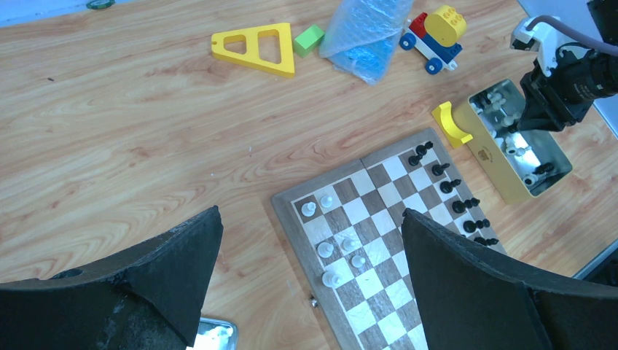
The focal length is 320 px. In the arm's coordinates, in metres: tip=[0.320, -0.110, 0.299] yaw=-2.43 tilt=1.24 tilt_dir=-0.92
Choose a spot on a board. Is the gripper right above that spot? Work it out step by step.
Board: at (376, 186)
Going straight down, the gripper lands at: (272, 262)
Error right in the picture ≈ 0.141 m
Error up in the picture ≈ 0.107 m
Picture right, in the arm's axes = (cos(yaw), sin(yaw)) = (cos(-2.43), sin(-2.43)) = (-0.757, -0.653)
Picture up, in the arm's axes = (-sin(yaw), cos(yaw)) = (0.653, -0.757)
Move = error right · picture right + error up · picture up = 0.141 · (-0.757, -0.653) + 0.107 · (0.653, -0.757) = (-0.037, -0.173) m
Goal = tip + move = (0.320, -0.110) + (-0.037, -0.173) = (0.283, -0.283) m
Length of the move = √((-0.037)² + (-0.173)²) = 0.177 m
Lined up (within 0.02 m)? 0.177 ≥ 0.02, so no
